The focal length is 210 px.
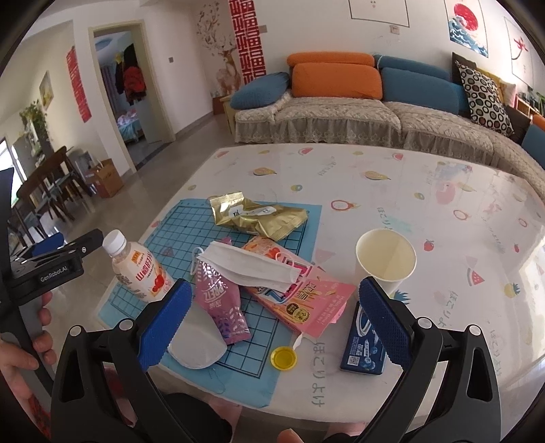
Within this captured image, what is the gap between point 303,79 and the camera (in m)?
1.397

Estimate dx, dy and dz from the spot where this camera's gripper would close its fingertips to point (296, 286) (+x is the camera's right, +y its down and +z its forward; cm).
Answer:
(2.6, 4.5, 12.8)

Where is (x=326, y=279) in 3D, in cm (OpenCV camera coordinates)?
(6.5, 7.3, 25.6)

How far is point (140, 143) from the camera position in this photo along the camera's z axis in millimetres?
3052

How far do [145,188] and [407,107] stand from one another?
7.108 feet

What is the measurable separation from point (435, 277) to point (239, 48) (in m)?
2.366

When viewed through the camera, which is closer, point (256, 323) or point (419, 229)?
point (256, 323)

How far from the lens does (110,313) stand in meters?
0.270

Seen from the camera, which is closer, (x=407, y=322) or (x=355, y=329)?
(x=407, y=322)

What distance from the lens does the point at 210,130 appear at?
2533 millimetres

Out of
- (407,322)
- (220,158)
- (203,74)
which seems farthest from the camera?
(203,74)

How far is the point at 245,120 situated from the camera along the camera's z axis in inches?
46.32

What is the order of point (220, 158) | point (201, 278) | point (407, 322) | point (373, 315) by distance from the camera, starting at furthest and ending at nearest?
point (220, 158)
point (201, 278)
point (373, 315)
point (407, 322)

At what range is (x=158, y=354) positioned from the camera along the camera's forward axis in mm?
66

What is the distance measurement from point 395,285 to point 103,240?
0.307 metres

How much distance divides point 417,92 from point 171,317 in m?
1.956

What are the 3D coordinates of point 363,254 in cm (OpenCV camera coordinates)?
(10.6, 3.8, 23.5)

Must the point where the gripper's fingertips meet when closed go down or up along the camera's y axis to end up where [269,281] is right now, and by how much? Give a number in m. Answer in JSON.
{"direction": "down", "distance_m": 0.036}

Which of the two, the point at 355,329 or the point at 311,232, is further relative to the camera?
the point at 311,232

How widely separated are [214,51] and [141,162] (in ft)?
7.342

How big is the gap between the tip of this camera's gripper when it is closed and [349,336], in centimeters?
14.7

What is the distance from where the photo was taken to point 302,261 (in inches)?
11.18

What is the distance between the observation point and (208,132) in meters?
2.461

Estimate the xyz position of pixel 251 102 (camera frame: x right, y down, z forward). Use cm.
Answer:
(-15.0, -75.9, 116.7)

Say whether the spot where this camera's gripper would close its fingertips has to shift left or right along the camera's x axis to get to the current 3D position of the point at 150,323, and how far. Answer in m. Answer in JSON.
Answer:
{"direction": "left", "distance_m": 0.052}

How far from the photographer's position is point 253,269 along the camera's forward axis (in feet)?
0.893

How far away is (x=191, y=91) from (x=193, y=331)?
136.99 inches
